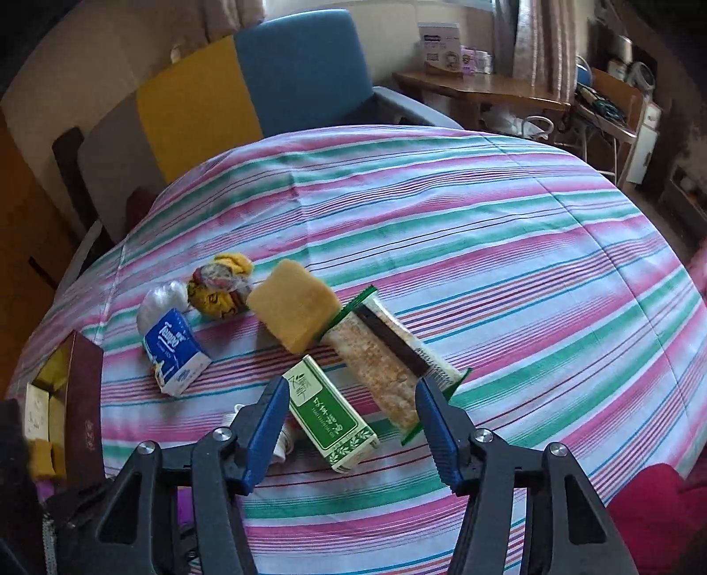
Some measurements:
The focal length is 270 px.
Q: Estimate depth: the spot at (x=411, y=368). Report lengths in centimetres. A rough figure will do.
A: 15
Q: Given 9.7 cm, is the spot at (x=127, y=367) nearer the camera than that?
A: no
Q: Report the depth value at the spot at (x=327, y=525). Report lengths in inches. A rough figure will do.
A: 5
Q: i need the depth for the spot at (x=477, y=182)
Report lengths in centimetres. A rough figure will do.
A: 29
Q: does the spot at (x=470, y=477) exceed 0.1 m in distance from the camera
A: no
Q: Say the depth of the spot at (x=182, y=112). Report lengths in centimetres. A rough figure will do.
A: 55
